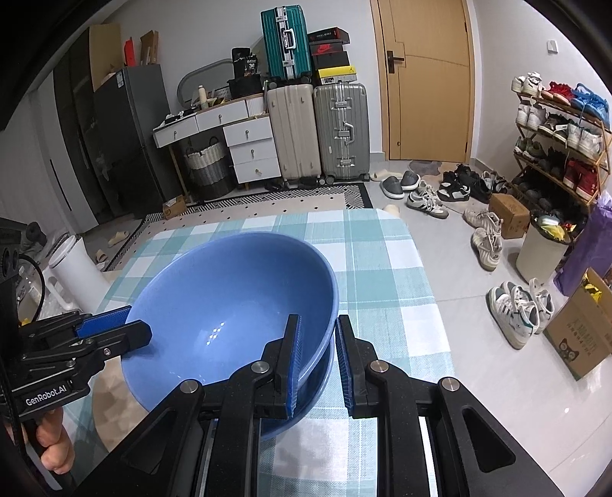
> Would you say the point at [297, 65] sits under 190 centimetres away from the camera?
yep
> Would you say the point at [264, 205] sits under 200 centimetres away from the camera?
yep
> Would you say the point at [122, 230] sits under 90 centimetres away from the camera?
nope
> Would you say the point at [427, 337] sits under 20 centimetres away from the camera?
nope
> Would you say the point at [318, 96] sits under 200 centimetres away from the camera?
yep
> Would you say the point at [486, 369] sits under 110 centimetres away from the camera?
yep
